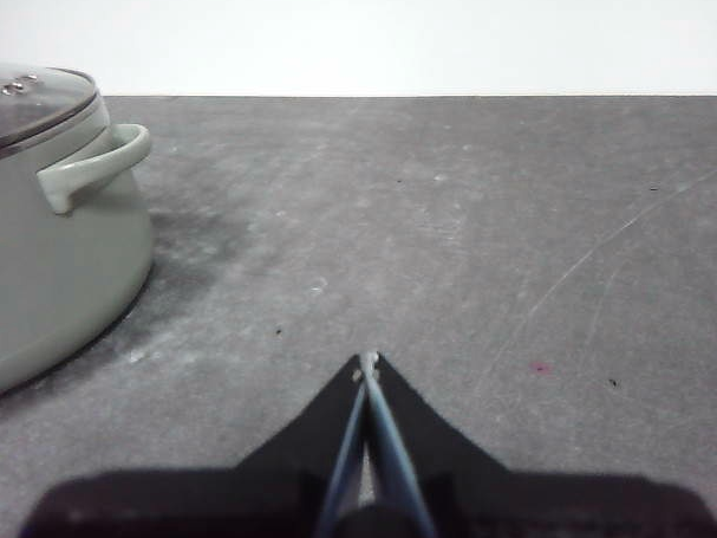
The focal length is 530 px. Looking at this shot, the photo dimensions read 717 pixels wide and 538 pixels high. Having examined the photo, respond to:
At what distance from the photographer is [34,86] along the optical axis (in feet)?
1.001

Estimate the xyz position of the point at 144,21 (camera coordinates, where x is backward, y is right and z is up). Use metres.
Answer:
(-0.800, -0.318, 0.368)

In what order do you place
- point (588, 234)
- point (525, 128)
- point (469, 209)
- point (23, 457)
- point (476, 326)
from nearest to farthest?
point (23, 457), point (476, 326), point (588, 234), point (469, 209), point (525, 128)

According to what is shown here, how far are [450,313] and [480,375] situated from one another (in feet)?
0.184

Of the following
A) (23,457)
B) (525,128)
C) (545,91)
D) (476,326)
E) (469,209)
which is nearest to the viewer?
(23,457)

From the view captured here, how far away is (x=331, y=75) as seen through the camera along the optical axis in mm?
774

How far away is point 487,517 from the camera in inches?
2.06

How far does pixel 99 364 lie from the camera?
32.6 cm

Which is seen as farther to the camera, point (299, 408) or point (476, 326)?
point (476, 326)

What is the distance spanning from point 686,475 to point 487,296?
0.493ft

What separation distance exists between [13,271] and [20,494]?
0.351ft

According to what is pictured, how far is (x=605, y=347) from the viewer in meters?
0.302

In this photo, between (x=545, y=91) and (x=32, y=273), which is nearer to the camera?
(x=32, y=273)

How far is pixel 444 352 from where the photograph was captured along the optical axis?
0.309 meters

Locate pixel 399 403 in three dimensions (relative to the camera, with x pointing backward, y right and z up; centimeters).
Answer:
(-10.1, 0.8, -2.5)

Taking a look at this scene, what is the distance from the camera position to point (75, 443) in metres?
0.277

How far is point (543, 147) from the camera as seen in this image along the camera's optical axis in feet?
1.819

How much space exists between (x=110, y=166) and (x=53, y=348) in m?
0.107

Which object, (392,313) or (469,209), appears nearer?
(392,313)

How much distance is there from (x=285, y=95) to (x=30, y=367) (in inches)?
24.00

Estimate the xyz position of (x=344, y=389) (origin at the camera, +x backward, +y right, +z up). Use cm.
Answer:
(-10.7, -0.3, -2.4)

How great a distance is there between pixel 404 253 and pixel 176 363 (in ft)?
0.585

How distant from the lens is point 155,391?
11.93 inches
